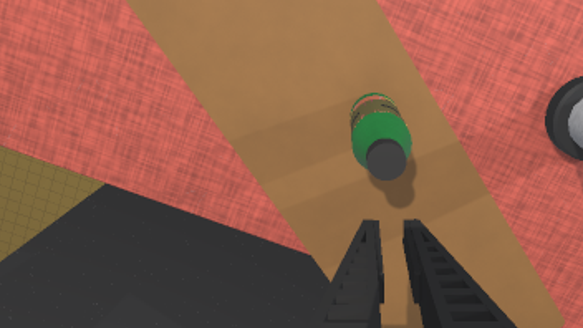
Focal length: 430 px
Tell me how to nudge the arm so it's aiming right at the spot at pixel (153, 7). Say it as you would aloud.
left: two hundred seventeen millimetres, up: ninety millimetres
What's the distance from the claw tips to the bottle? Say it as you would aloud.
one hundred eighty-two millimetres
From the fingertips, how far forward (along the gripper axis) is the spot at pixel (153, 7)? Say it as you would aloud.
two hundred ninety millimetres
